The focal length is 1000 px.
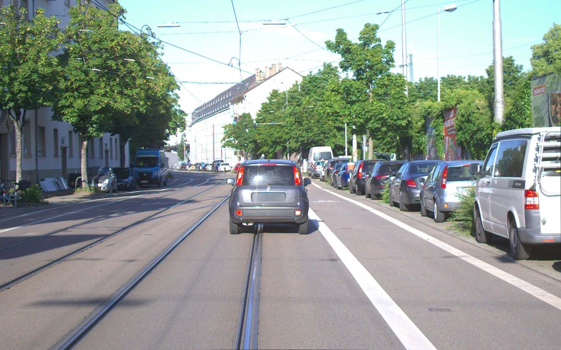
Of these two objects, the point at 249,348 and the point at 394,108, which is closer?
the point at 249,348

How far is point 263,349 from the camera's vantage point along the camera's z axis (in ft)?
26.5

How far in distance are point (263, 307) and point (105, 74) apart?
42.6 meters

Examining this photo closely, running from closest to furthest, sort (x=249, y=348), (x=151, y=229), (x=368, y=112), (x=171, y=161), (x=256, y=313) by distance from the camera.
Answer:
(x=249, y=348)
(x=256, y=313)
(x=151, y=229)
(x=368, y=112)
(x=171, y=161)

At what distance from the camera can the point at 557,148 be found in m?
14.3

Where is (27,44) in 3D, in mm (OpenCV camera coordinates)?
(-9868, -4981, 39396)

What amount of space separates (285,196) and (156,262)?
15.0ft

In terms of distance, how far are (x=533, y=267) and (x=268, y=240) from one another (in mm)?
5685

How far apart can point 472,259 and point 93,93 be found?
3893 cm

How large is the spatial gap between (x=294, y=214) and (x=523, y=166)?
5255 millimetres

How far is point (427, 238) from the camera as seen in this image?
64.7 feet

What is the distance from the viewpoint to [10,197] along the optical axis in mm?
36399

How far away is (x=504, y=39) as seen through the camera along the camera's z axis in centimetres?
3123

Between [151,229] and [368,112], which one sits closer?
[151,229]

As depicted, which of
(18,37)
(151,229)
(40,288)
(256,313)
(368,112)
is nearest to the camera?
(256,313)

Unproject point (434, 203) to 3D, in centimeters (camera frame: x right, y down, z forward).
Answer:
(406, 82, 2603)

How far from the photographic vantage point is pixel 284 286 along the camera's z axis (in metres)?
12.0

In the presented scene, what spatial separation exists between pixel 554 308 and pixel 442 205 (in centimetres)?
1343

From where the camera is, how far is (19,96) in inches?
1480

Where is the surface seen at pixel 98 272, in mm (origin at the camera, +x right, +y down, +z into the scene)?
(-2459, 1382, 13706)

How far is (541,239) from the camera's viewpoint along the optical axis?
14.3m

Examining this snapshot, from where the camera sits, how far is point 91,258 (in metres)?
15.8

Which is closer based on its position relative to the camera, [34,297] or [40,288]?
[34,297]
